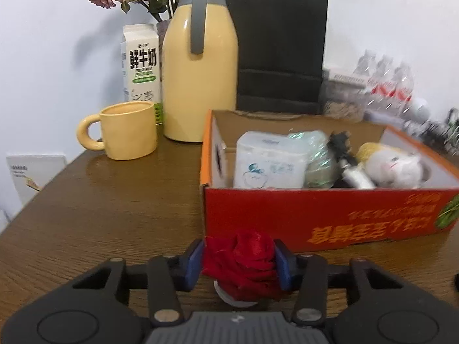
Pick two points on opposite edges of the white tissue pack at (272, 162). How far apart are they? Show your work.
Real size ≈ 6.3 cm
Opposite edges: (235, 159), (308, 165)
Size in pixels = sqrt((308 - 235)^2 + (165 - 159)^2) = 73 px
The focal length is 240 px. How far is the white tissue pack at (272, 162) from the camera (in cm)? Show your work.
Depth = focal length * real size / size in pixels = 240 * 6.3 / 73 = 20.7 cm
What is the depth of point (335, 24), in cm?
50.5
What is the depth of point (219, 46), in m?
0.350
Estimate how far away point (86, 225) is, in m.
0.222
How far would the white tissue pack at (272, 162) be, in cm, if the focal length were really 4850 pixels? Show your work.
Depth = focal length * real size / size in pixels = 4850 * 6.3 / 73 = 418.6 cm
